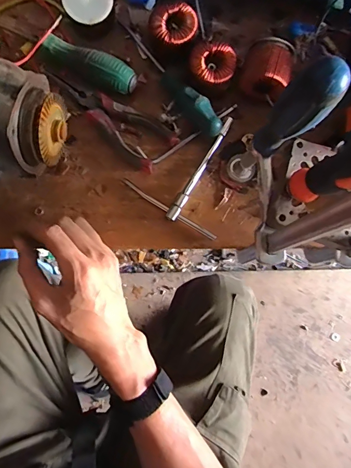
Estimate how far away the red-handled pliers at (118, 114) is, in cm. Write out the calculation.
Edge pixels: (48, 71), (151, 172)
True size across the view ≈ 15.4 cm
Size in pixels = √((151 − 48)² + (172 − 71)²) = 144 px
Focal length ≈ 360 px
Depth = focal length × true size / size in pixels = 360 × 15.4 / 144 = 38.5 cm
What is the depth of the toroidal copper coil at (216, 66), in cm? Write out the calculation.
Edge pixels: (188, 63), (237, 63)
True size across the view ≈ 5.0 cm
Size in pixels = 237 − 188 = 49 px
Depth = focal length × true size / size in pixels = 360 × 5.0 / 49 = 36.7 cm
